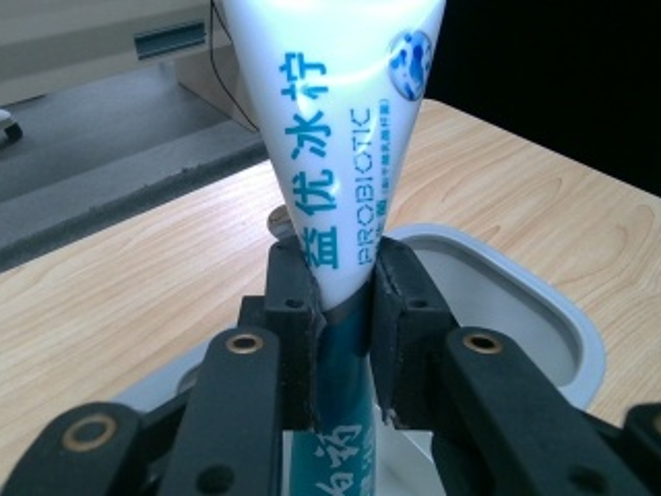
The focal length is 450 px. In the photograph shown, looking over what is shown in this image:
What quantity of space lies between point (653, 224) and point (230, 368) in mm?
395

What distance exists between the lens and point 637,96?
2.947ft

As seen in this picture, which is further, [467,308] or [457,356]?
[467,308]

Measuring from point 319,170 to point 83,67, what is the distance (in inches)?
50.90

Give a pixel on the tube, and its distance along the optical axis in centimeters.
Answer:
(339, 133), 8.0 centimeters

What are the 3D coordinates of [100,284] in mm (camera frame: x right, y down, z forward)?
(-151, 24, 280)

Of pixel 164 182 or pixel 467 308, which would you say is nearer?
pixel 467 308

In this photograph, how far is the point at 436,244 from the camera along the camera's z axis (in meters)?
0.165

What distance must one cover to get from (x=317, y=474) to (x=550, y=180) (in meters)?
0.372

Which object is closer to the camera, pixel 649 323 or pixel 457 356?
pixel 457 356

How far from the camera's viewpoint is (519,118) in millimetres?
1091

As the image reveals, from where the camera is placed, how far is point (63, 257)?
0.967 ft

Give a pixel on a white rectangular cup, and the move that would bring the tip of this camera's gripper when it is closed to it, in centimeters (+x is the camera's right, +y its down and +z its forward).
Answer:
(515, 300), offset (6.2, 1.6, 4.4)

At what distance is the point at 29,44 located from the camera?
3.274ft

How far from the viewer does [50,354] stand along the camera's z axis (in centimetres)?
24.1

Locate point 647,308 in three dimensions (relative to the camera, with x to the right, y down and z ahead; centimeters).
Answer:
(19.8, 3.8, 29.8)

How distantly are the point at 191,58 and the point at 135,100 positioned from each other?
290mm

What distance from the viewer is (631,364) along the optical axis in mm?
266

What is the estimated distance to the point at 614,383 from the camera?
0.839 ft
